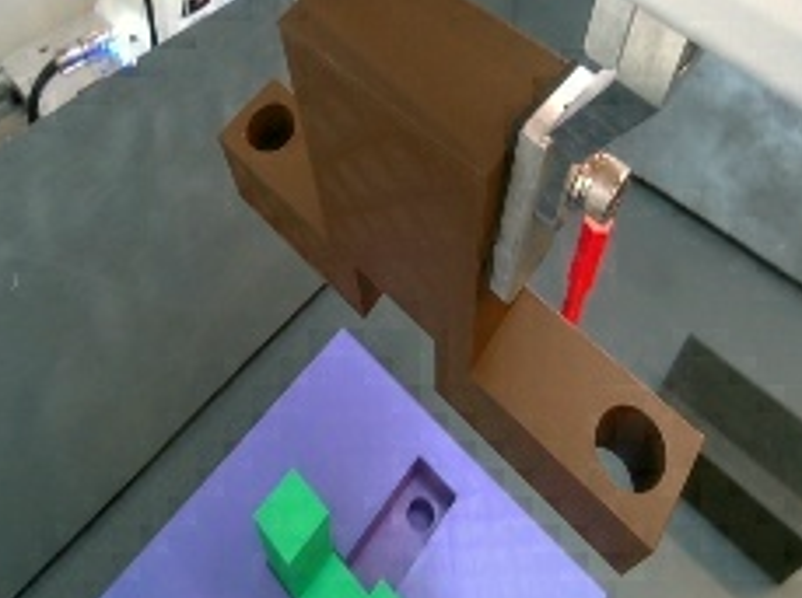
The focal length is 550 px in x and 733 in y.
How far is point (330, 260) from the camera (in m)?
0.216
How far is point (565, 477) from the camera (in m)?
0.172
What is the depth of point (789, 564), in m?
0.376
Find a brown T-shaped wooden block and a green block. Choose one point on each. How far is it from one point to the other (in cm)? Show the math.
Brown T-shaped wooden block: at (383, 169), depth ≈ 14.5 cm
Green block: at (295, 522), depth ≈ 30.3 cm
Difference in the image plane ≈ 13.2 cm
Depth difference = 30.3 − 14.5 = 15.8 cm
Total distance = √(difference in the image plane² + depth difference²) = √(13.2² + 15.8²) = 20.6 cm
